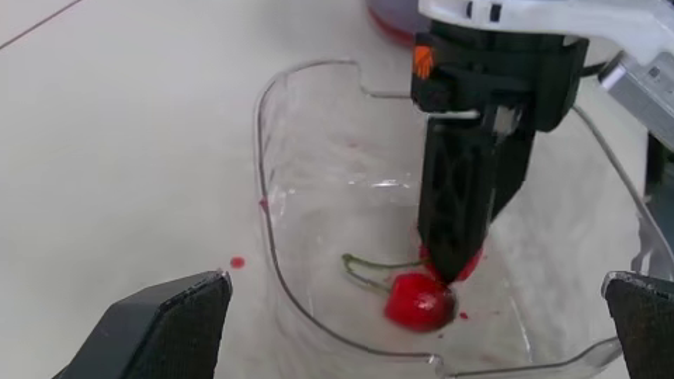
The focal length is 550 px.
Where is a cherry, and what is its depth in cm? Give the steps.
Location: (421, 305)
Edges: (391, 290), (453, 317)
Size in the image = sqrt((453 - 391)^2 + (317 - 290)^2) = 68 px
Real size: about 3.1 cm
Distance = focal length * real size / size in the image = 550 * 3.1 / 68 = 25.1 cm
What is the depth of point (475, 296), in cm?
27.4
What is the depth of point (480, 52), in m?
0.19
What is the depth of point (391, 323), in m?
0.26
